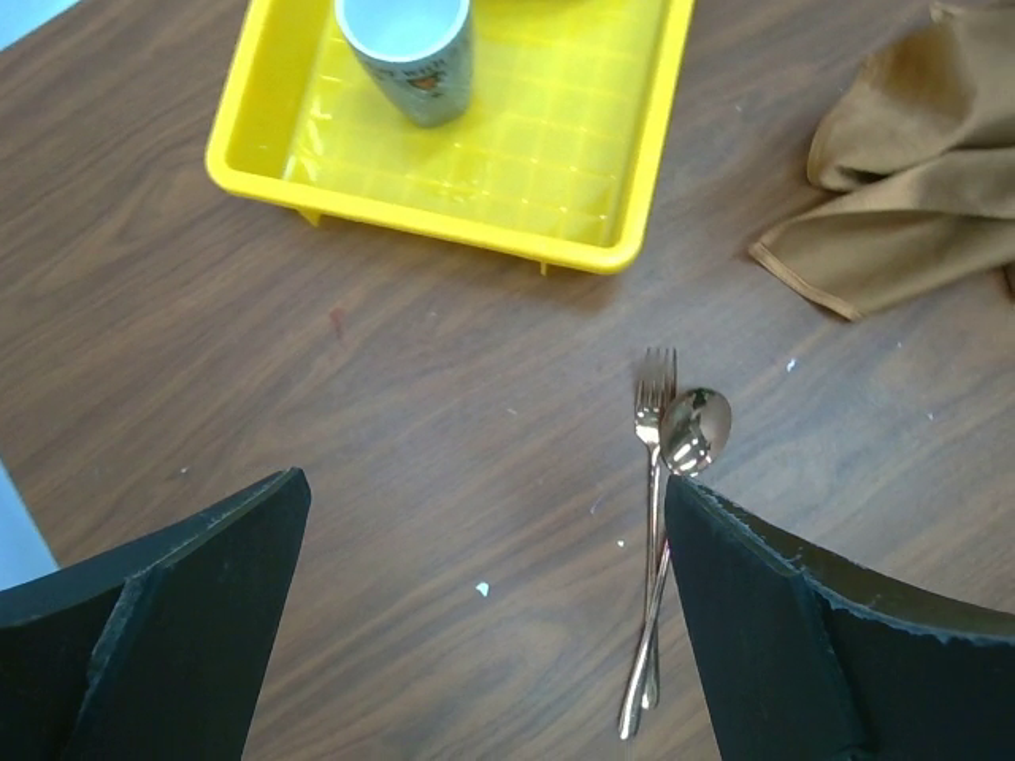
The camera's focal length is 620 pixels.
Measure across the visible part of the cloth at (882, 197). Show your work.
True size ≈ 16.4 cm
Edge pixels: (882, 51), (882, 308)
Apparent size = 308 − 51 = 257 px
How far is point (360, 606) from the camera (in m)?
0.379
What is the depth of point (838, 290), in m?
0.379
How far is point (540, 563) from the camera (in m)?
0.376
